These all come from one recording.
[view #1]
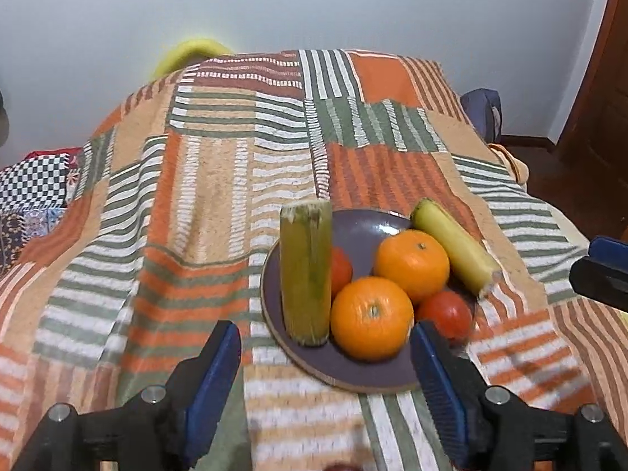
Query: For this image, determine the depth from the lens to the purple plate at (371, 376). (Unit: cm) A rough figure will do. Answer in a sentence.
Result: It's 25 cm away.
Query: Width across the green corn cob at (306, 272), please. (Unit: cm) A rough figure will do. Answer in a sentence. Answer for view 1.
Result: It measures about 3 cm.
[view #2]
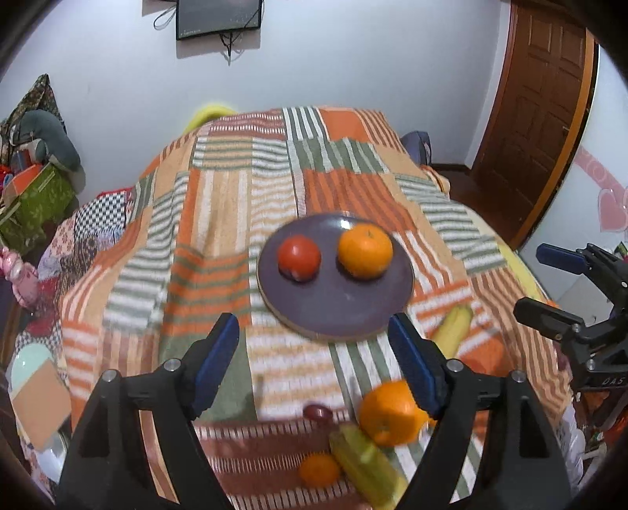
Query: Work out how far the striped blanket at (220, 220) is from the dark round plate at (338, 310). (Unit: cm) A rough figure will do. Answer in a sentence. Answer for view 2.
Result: I'd say 23 cm.
